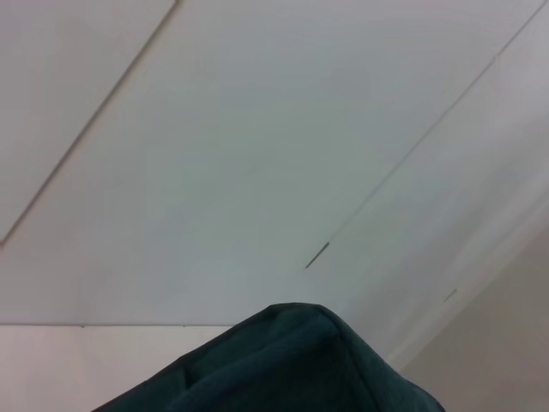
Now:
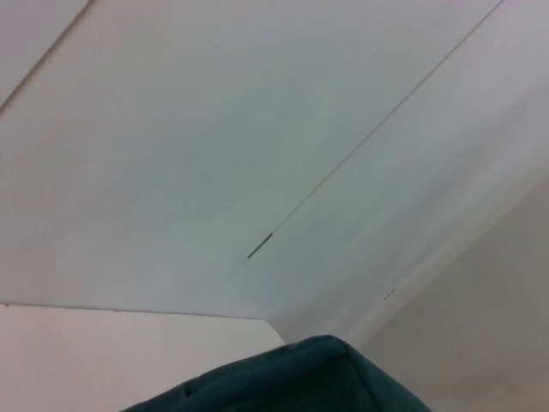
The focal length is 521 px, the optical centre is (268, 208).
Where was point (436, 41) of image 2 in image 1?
[489, 38]
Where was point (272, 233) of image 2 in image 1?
[328, 242]
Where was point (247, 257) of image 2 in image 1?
[305, 267]
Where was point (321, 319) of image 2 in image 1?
[381, 324]
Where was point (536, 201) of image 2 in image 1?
out of view
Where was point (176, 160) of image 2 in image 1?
[234, 178]
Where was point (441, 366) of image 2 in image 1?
[508, 366]
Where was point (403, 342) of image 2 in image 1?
[467, 344]
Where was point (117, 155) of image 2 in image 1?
[179, 179]
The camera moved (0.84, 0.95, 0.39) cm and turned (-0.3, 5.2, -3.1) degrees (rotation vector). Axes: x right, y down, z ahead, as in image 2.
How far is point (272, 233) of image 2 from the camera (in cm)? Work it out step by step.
Same point in image 1: (328, 242)
Lens distortion: small
Without the rotation = (328, 242) rotated by (0.3, -5.2, 3.1) degrees = (279, 241)
Disparity in y = 241 - 233 = 8 px, too small to triangulate
Depth by eye ≈ 62.3 cm
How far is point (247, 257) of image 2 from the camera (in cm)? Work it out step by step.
Same point in image 1: (305, 267)
Lens distortion: small
Without the rotation = (305, 267) rotated by (0.3, -5.2, 3.1) degrees = (255, 265)
Disparity in x = 255 - 247 = 8 px, too small to triangulate
Depth by eye ≈ 63.4 cm
